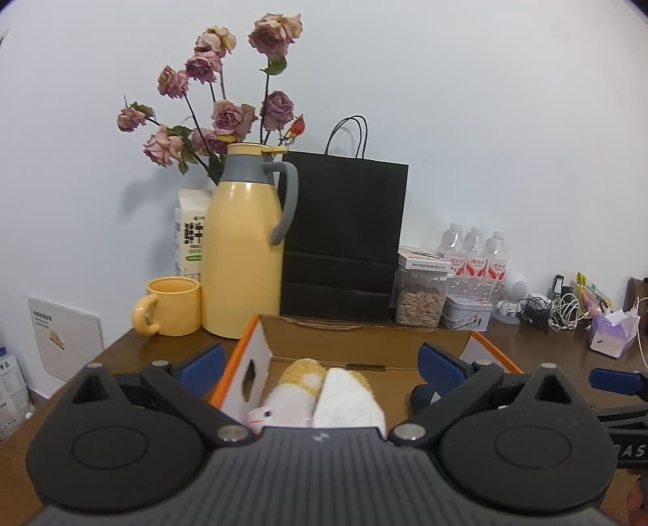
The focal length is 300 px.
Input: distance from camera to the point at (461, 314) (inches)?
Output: 23 inches from the camera.
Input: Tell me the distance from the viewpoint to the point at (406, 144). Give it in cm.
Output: It's about 65 centimetres away.
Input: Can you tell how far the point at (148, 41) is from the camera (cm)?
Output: 57 centimetres from the camera.
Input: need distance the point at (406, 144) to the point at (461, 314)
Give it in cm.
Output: Just about 41 centimetres.
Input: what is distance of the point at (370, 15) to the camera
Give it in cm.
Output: Around 56 centimetres.
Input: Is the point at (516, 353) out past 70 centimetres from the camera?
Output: Nope.
